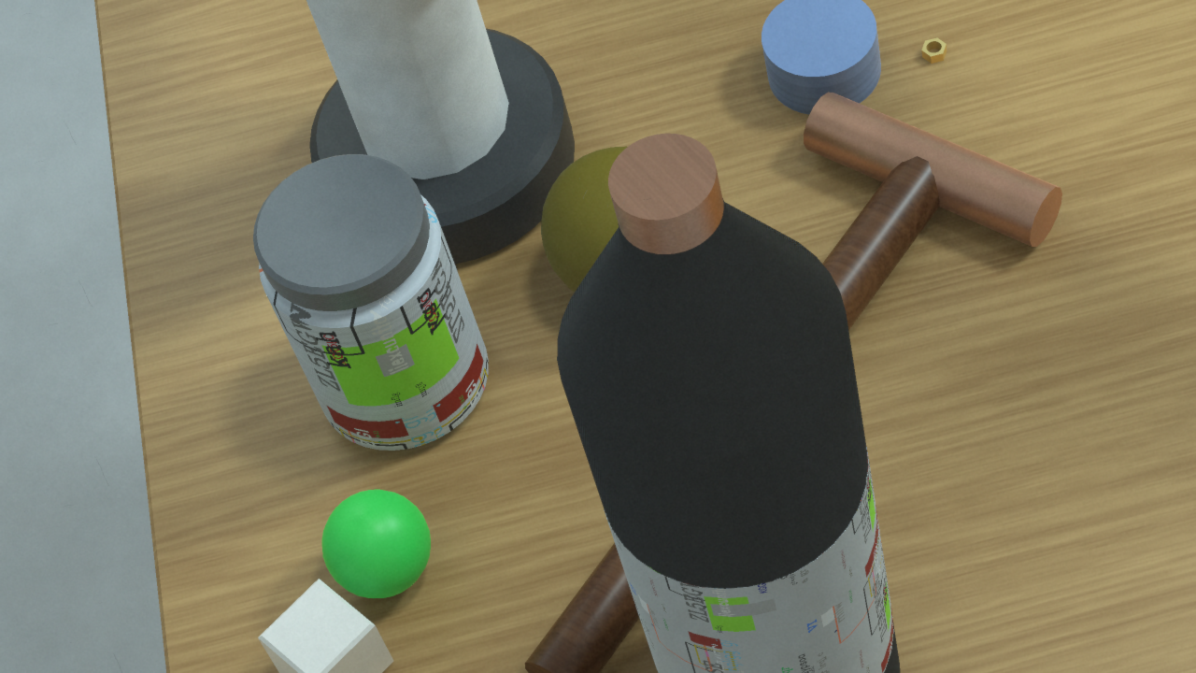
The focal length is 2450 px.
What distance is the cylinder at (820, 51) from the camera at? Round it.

About 1.06 m.

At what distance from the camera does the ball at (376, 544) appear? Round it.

About 0.94 m.

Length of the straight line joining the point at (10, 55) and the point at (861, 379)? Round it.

About 1.63 m.

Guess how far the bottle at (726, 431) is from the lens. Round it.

About 0.71 m.

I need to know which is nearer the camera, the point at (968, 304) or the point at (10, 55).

The point at (968, 304).

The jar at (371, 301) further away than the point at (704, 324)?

Yes.

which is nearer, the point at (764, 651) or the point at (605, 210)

The point at (764, 651).

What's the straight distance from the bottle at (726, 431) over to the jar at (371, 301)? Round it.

About 0.26 m.

